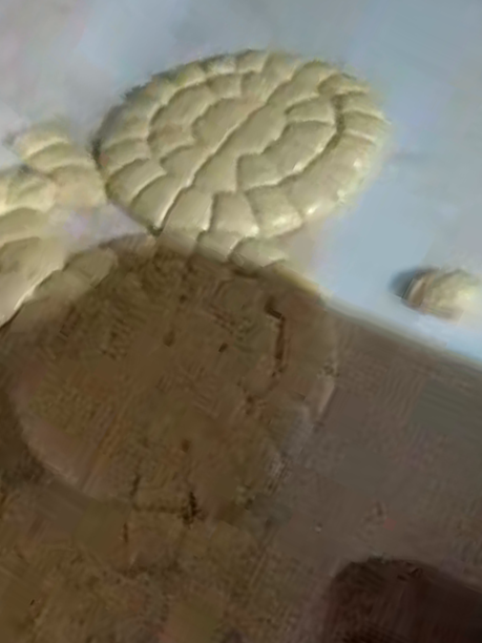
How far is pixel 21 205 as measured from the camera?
79.7 centimetres

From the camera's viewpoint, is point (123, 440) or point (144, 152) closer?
point (123, 440)

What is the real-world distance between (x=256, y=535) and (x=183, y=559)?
57 millimetres

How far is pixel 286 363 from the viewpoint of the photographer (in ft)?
2.134

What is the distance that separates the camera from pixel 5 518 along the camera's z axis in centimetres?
58.3

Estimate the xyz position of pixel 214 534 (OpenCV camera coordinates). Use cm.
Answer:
(-2.0, 15.6, 57.6)

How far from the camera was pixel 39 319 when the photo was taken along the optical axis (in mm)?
706

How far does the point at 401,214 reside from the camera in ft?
2.553

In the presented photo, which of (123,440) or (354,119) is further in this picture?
(354,119)

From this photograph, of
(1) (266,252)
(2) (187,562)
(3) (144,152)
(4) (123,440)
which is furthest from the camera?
(3) (144,152)

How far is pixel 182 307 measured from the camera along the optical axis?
683mm

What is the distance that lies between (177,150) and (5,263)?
21.0 cm

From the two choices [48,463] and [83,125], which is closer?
[48,463]

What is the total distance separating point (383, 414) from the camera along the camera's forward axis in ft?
2.117

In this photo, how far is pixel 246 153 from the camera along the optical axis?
2.653 feet

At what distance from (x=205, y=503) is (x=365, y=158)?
403 millimetres

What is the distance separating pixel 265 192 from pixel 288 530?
0.346 metres

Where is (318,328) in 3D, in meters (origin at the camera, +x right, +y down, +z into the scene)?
(0.063, 0.006, 0.664)

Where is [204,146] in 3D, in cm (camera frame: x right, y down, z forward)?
(-3.9, -18.0, 81.8)

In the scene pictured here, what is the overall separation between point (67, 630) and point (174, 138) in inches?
19.76

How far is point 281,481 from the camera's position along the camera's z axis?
23.68 inches

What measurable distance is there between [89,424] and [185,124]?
36.0 centimetres

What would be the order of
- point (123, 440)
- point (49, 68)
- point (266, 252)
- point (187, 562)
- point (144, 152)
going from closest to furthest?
point (187, 562)
point (123, 440)
point (266, 252)
point (144, 152)
point (49, 68)
